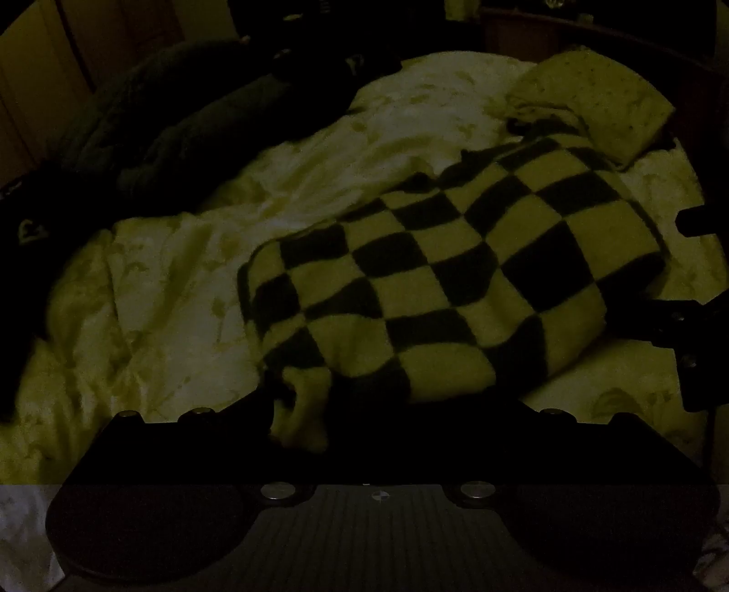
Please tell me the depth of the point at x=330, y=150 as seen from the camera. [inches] Estimated at 13.2 in.
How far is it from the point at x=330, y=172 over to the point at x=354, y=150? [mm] 43 mm
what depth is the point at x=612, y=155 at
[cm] It's roughly 31.7 cm from the lens.
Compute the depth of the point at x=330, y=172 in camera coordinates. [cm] The point at x=330, y=172 sits about 31.7 cm away.
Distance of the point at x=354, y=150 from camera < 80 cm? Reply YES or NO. YES.
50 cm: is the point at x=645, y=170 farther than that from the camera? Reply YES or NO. NO.
